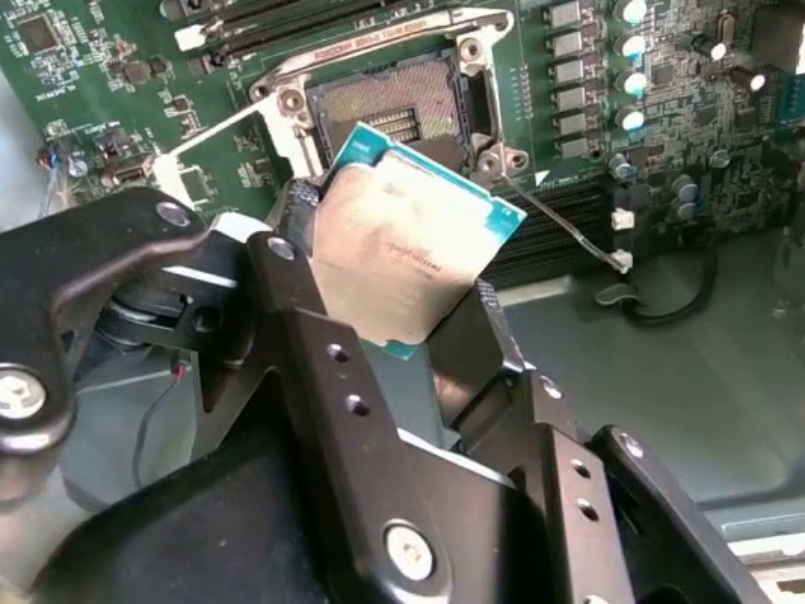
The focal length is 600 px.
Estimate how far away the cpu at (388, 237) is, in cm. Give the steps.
Physical size ≈ 4.4 cm
Endpoints: (322, 192), (466, 290)
Size in the image = √((466 − 322)² + (290 − 192)²) = 174 px
Depth = focal length × physical size ÷ size in the image = 600 × 4.4 ÷ 174 = 15.2 cm
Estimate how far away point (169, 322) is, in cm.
10.7
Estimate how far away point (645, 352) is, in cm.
23.9
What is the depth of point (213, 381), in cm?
11.1
